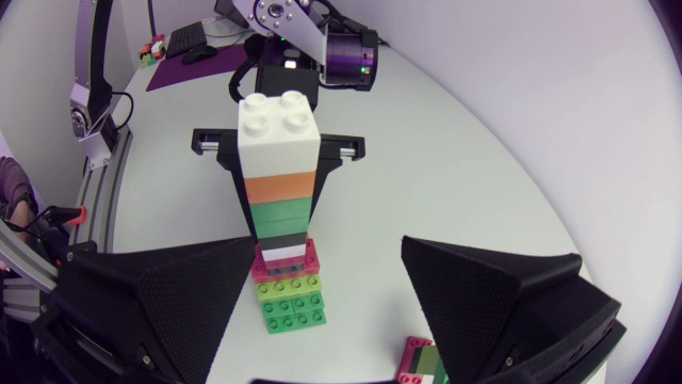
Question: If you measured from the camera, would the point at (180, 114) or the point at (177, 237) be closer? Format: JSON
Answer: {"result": "point at (177, 237)"}

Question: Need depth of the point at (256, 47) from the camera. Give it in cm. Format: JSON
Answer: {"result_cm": 22.2}

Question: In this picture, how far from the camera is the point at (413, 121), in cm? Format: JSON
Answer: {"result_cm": 52.4}

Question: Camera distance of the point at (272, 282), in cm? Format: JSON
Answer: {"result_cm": 22.6}

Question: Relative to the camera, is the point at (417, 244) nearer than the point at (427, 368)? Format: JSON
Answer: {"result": true}

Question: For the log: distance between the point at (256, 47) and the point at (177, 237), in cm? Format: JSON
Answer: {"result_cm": 26.3}

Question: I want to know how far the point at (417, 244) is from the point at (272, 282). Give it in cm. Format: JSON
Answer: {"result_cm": 18.1}

